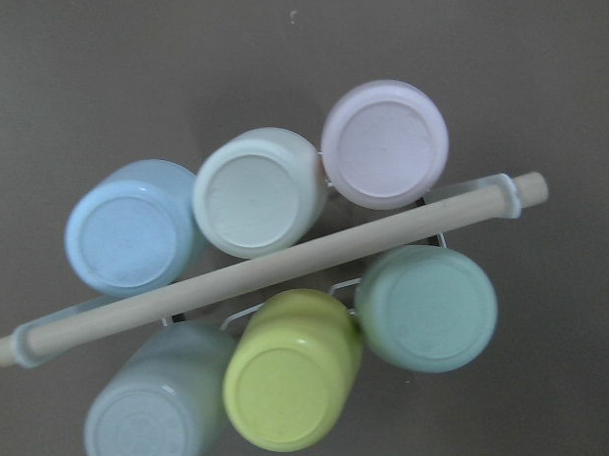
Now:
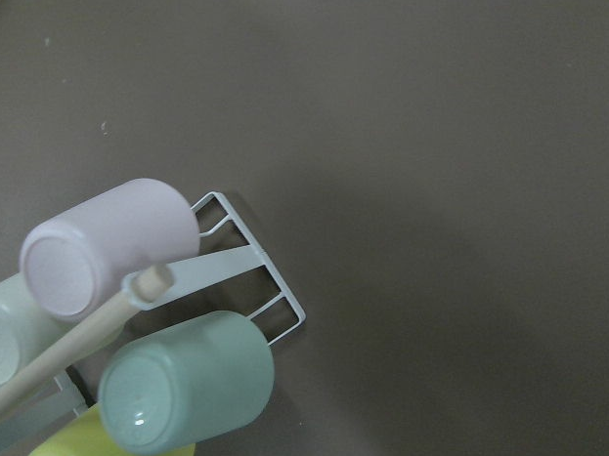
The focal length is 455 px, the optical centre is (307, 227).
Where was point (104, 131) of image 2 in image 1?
[292, 20]
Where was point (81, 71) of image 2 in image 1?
out of view
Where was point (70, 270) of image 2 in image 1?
[405, 148]
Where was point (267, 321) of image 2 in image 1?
hidden
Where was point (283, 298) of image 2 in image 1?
hidden
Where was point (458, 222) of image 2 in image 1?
out of view
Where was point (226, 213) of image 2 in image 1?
hidden
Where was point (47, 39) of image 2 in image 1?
out of view
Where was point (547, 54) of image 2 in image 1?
out of view
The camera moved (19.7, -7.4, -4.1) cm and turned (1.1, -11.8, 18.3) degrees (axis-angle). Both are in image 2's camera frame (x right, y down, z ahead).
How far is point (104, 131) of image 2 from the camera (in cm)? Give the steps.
Same point in image 1: (292, 20)
Lens distortion: small
With the camera's turn undone = (292, 20) rotated by (-1.1, 11.8, -18.3) degrees = (322, 31)
Disparity in x = 322 - 104 = 218 px
Pixels from centre = 322 - 307 = 15 px
Depth = (focal length * move right - pixels from centre * move ahead) / disparity = (455 * 19.7 - 15 * (-4.1)) / 218 = (8963.5 - (-61.5)) / 218 = 9025 / 218 = 41.4 cm
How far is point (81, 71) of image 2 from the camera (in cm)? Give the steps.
Same point in image 1: out of view, so can't triangulate
Depth by eye: about 41.7 cm
